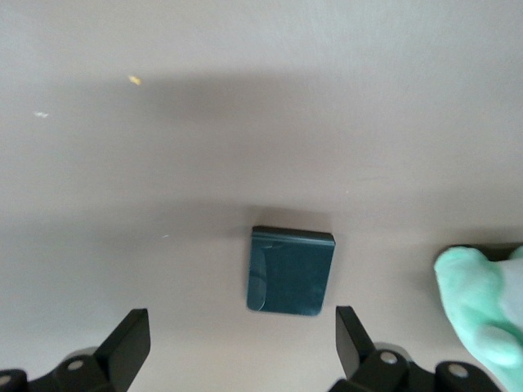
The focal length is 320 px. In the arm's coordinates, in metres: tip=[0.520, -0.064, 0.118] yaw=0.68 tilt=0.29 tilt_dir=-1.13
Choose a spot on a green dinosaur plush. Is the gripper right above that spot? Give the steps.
Green dinosaur plush: at (480, 289)
Spot straight below the gripper: (258, 216)
Offset right in the picture ≈ 0.163 m
Offset up in the picture ≈ -0.032 m
Picture right, in the arm's axes = (cos(yaw), sin(yaw)) = (cos(0.68), sin(0.68)) = (0.778, 0.629)
Picture up, in the arm's axes = (-sin(yaw), cos(yaw)) = (-0.629, 0.778)
Move = offset right * picture right + offset up * picture up = 0.163 * (0.778, 0.629) + (-0.032) * (-0.629, 0.778) = (0.147, 0.078) m
Target = tip + move = (0.520, -0.064) + (0.147, 0.078) = (0.667, 0.014) m
Length of the move = sqrt(0.147^2 + 0.078^2) = 0.166 m
Lined up (within 0.02 m)? 0.166 >= 0.02, so no
